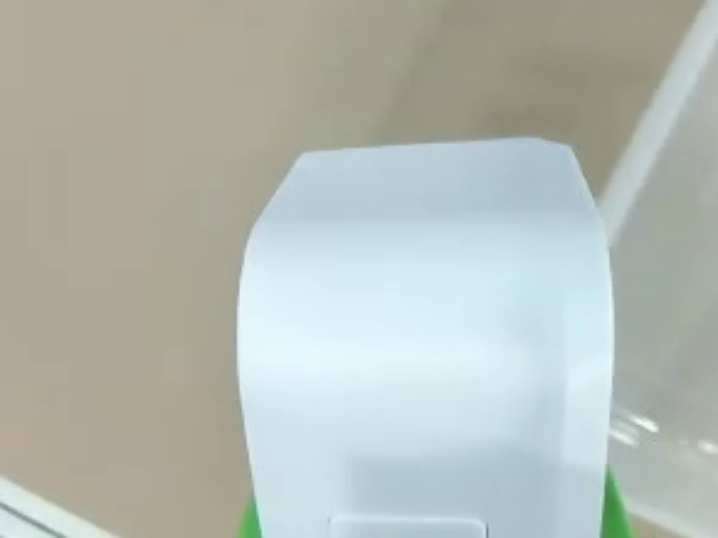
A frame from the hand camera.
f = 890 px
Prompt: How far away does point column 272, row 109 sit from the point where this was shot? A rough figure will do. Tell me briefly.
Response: Roughly 0.48 m.

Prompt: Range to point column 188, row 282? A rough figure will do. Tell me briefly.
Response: That's 0.50 m.

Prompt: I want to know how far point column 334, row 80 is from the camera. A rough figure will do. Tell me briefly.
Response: I'd say 0.48 m.

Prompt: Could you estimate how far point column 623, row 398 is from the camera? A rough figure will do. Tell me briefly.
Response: I'd estimate 0.50 m.

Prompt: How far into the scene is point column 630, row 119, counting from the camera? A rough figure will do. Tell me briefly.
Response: Close to 0.47 m.

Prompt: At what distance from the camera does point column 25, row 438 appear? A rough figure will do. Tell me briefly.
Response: I'd estimate 0.52 m.

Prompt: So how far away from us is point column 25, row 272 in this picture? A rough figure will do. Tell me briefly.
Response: Looks like 0.50 m.

